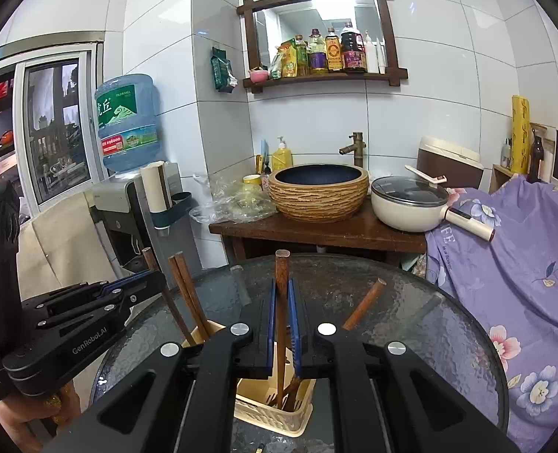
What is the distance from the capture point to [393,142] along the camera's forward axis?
905 millimetres

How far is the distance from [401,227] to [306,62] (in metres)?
0.792

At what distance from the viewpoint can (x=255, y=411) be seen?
174 mm

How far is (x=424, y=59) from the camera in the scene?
65.7 cm

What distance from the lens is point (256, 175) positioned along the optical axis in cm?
109.1

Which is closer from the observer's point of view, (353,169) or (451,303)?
(451,303)

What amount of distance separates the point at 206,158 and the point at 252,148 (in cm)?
38.4

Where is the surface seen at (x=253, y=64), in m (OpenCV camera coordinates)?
(-0.128, -0.812, 0.926)

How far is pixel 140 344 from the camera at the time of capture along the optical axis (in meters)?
0.367

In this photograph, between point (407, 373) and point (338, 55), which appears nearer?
point (407, 373)

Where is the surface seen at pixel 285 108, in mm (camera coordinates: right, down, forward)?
(31, -575, 1013)

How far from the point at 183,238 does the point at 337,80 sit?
3.315ft

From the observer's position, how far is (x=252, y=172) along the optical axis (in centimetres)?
118.0

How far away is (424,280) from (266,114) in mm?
1008

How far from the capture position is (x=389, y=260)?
0.691 meters

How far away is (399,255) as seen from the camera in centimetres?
67.2

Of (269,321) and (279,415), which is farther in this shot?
(279,415)

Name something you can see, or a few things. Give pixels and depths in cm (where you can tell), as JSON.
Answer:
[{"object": "purple flowered cloth", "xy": [503, 264]}, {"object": "slanted wooden handle", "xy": [366, 301]}, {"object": "round glass table", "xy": [421, 320]}, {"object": "cream utensil holder", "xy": [271, 418], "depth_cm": 17.3}]
